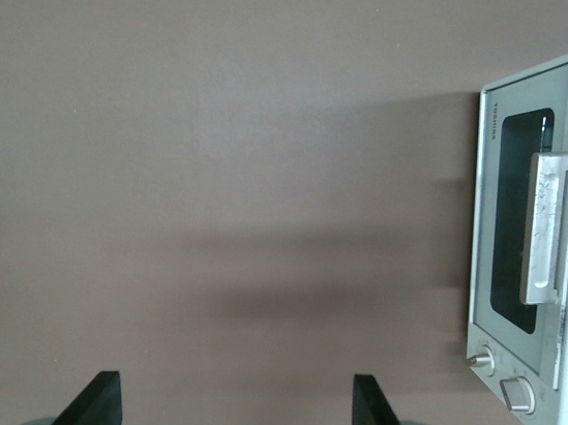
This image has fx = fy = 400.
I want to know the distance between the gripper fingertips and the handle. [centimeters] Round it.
32 cm
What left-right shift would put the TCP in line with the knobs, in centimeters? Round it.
27 cm right
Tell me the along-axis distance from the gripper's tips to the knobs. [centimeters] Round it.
31 cm
